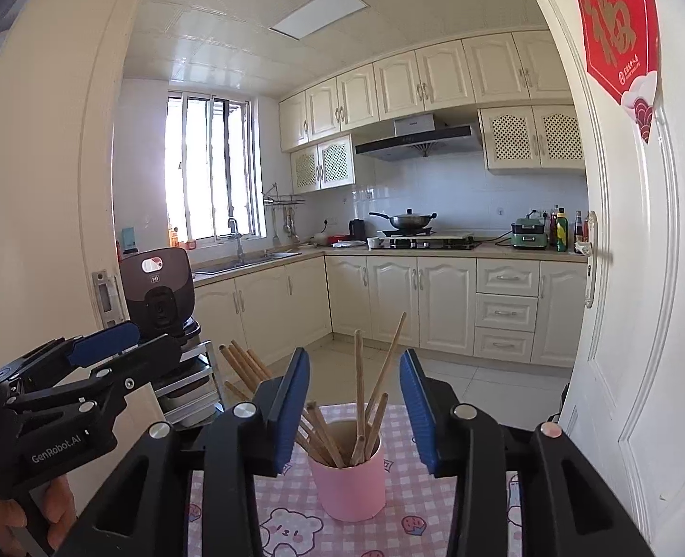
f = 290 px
[request] How far from the spot at (512, 485) is the dark appliance at (157, 291)? Use a full sentence.
[reply] As the crow flies, the dark appliance at (157, 291) to the spot at (512, 485) is 0.96 m.
[request] How far does the spot at (550, 264) lie from the point of view of this shot? Tell me briefly.
[reply] The scene depth at the spot at (550, 264) is 1.35 m.
[request] Between the spot at (278, 353) and the dark appliance at (157, 291), which is further from where the shot was taken? Use a full sentence.
[reply] Comparing the dark appliance at (157, 291) with the spot at (278, 353), the object at greater depth is the spot at (278, 353).
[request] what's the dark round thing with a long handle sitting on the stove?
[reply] It's a wok.
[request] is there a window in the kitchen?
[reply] Yes, there's a barred window on the left wall.
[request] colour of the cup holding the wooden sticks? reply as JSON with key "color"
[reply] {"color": "pink"}
[request] Of the spot at (294, 136) and the spot at (512, 485), which sits deeper in the scene? Use a full sentence.
[reply] Looking at the spot at (294, 136) and the spot at (512, 485), the one further back is the spot at (294, 136).
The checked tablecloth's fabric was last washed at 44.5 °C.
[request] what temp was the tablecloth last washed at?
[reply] 44.5 °C
